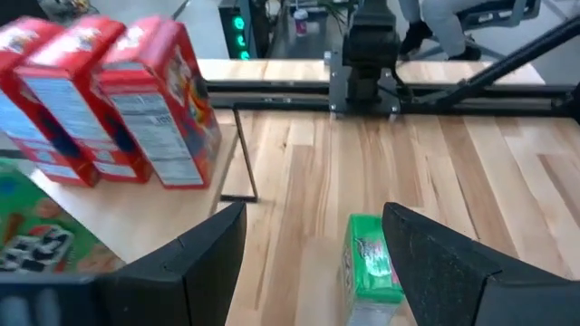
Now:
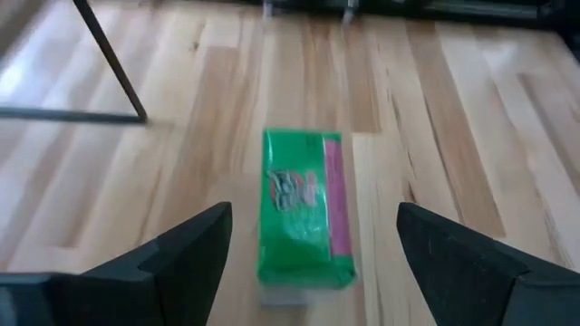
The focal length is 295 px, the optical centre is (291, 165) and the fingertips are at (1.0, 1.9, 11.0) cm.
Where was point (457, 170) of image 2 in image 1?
[486, 234]
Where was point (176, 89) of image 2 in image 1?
[274, 177]
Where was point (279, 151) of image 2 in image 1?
[360, 227]
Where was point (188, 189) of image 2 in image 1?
[289, 248]
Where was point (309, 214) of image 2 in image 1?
[380, 263]
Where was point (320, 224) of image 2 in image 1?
[386, 269]
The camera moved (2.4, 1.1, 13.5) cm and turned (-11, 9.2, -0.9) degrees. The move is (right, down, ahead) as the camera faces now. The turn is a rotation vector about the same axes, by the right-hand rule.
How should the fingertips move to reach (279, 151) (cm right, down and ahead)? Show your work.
Match in image 1: (360, 227)
Lens distortion: small
With the camera's turn undone = (360, 227) rotated by (11, -9.2, 0.9) degrees = (310, 169)
Disparity in x = 310 - 279 = 31 px
Pixels from centre = 310 - 291 = 19 px
Depth = (focal length * move right - pixels from centre * move ahead) / disparity = (295 * 2.4 - 19 * 13.5) / 31 = (708 - 256.5) / 31 = 451.5 / 31 = 14.6 cm
Right of the camera = (x - centre x) * depth / focal length = (279 - 291) * 14.6 / 295 = -0.6 cm
Down from the camera = (y - centre y) * depth / focal length = (151 - 165) * 14.6 / 295 = -0.7 cm
From the fingertips = (right, down, depth) - fingertips = (-0.6, -0.7, 14.6) - (1.0, 1.9, 11.0) = (-1.6, -2.6, 3.6) cm
Would the fingertips close on that exact spot? no
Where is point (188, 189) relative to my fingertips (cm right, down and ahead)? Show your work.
Match in image 1: (289, 248)
Lens distortion: small
With the camera's turn undone = (289, 248) rotated by (11, -9.2, 0.9) degrees = (241, 190)
Disparity in x = 241 - 188 = 53 px
Pixels from centre = 241 - 291 = -50 px
Depth = (focal length * move right - pixels from centre * move ahead) / disparity = (295 * 2.4 - (-50) * 13.5) / 53 = (708 - (-675)) / 53 = 1383 / 53 = 26.1 cm
Right of the camera = (x - centre x) * depth / focal length = (188 - 291) * 26.1 / 295 = -9.1 cm
Down from the camera = (y - centre y) * depth / focal length = (189 - 165) * 26.1 / 295 = 2.1 cm
From the fingertips = (right, down, depth) - fingertips = (-9.1, 2.1, 26.1) - (1.0, 1.9, 11.0) = (-10.1, 0.2, 15.1) cm
Would the fingertips close on that exact spot? no
